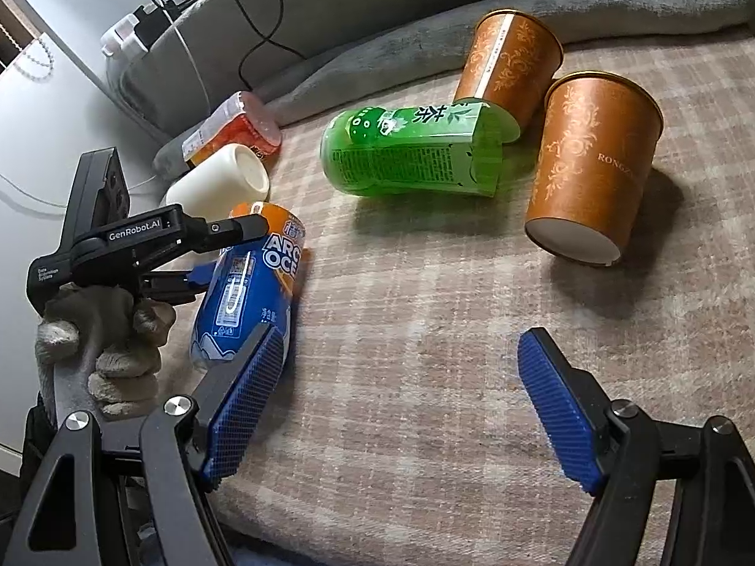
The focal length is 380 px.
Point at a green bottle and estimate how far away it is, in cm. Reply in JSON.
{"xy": [430, 147], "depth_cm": 21.7}
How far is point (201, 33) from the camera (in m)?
0.39
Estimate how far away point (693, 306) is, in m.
0.14
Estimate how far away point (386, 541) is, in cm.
14.8
